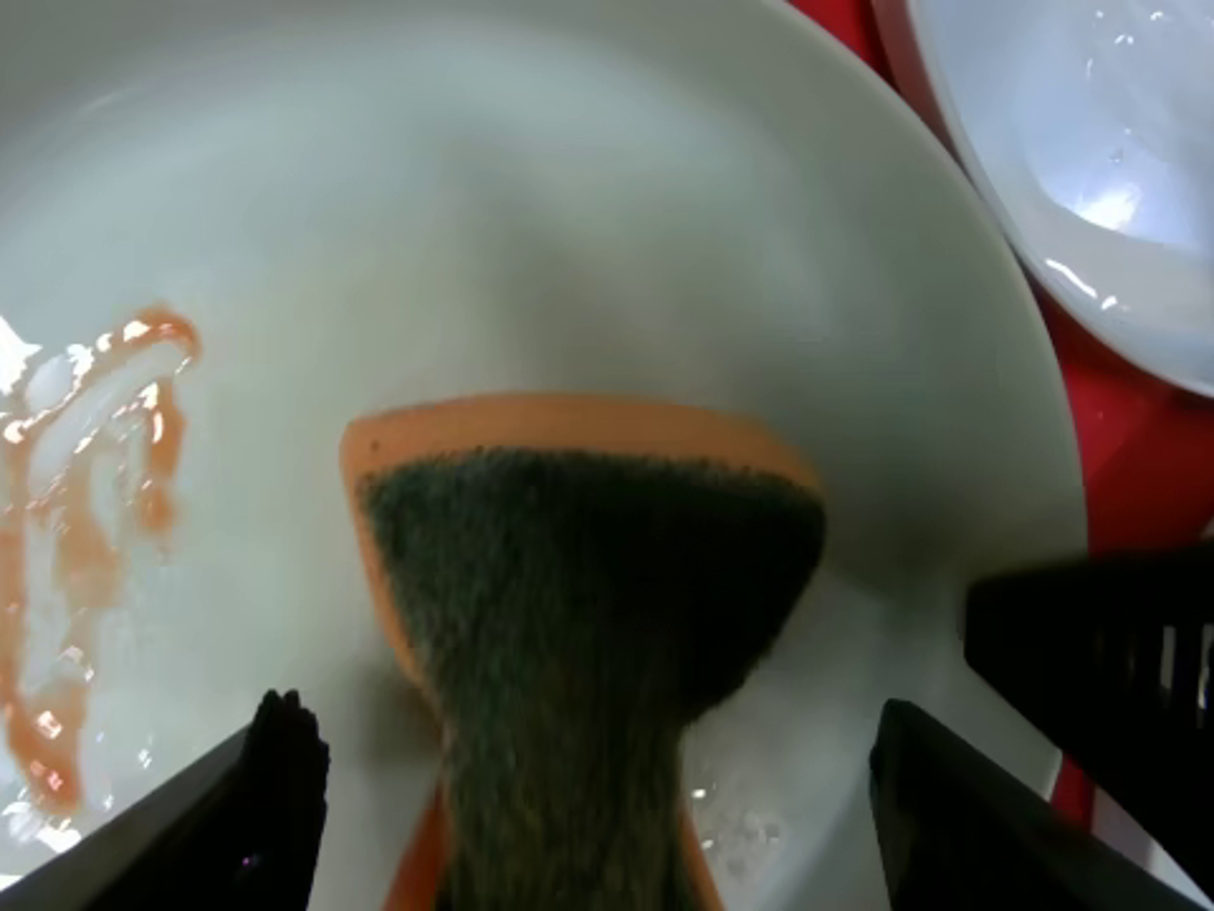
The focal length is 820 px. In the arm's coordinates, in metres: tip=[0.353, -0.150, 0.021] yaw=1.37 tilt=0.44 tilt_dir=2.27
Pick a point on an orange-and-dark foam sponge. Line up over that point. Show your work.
Orange-and-dark foam sponge: at (588, 527)
Spot straight below the gripper: (590, 749)
Offset right in the image ≈ -0.001 m
Offset up in the image ≈ 0.027 m
Image right, in the arm's axes = (cos(yaw), sin(yaw)) = (cos(1.37), sin(1.37)) = (0.199, 0.980)
Image up, in the arm's axes = (-sin(yaw), cos(yaw)) = (-0.980, 0.199)
Move = offset right × image right + offset up × image up = -0.001 × (0.199, 0.980) + 0.027 × (-0.980, 0.199) = (-0.027, 0.004) m
Target = tip + move = (0.353, -0.150) + (-0.027, 0.004) = (0.326, -0.146) m
Length of the move = √((-0.027)² + 0.004²) = 0.027 m
Lined up before the move (within 0.02 m)? 0.027 ≥ 0.02, so no
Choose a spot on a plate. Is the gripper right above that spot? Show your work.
Plate: at (274, 216)
Spot straight below the gripper: (590, 749)
Offset right in the image ≈ -0.034 m
Offset up in the image ≈ 0.062 m
Image right, in the arm's axes = (cos(yaw), sin(yaw)) = (cos(1.37), sin(1.37)) = (0.199, 0.980)
Image up, in the arm's axes = (-sin(yaw), cos(yaw)) = (-0.980, 0.199)
Move = offset right × image right + offset up × image up = -0.034 × (0.199, 0.980) + 0.062 × (-0.980, 0.199) = (-0.068, -0.021) m
Target = tip + move = (0.353, -0.150) + (-0.068, -0.021) = (0.285, -0.171) m
Length of the move = √((-0.068)² + (-0.021)²) = 0.071 m
Lined up (within 0.02 m)? 0.071 ≥ 0.02, so no
